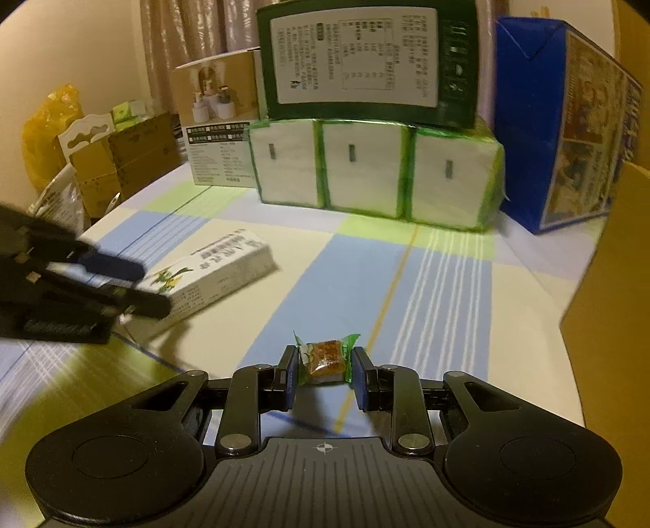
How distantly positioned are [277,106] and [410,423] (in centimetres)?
29.7

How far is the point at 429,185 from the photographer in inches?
10.16

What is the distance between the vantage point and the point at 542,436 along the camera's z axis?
0.161 ft

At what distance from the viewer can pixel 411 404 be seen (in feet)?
0.24

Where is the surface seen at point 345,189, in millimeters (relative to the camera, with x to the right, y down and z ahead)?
(23, -92, 296)

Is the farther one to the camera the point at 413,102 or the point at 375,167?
the point at 375,167

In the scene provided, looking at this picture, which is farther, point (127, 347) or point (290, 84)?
point (290, 84)

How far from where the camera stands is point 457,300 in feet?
0.68

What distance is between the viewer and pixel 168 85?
1324 mm

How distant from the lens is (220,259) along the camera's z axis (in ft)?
0.72

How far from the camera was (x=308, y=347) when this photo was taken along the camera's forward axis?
0.15m

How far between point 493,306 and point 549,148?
0.17 m

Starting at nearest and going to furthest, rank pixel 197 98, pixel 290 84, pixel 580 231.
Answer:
pixel 290 84 → pixel 580 231 → pixel 197 98

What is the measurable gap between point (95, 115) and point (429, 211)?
1.51 meters

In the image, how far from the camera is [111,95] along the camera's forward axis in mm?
1189

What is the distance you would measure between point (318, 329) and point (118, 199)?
1.03 m

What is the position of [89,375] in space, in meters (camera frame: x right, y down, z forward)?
(-0.175, 0.070, 0.170)

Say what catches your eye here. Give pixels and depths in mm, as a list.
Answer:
- green-wrapped snack [325,360]: 146 mm
